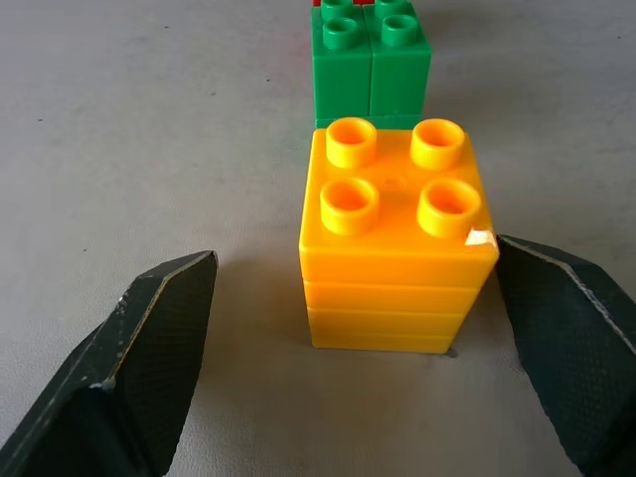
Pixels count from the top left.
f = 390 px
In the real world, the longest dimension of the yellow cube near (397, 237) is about 4.9 centimeters.
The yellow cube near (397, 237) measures 3.3 centimeters across.
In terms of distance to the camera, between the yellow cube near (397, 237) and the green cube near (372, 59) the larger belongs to the green cube.
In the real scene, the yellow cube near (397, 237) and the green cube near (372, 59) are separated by 6.3 centimeters, point to point.
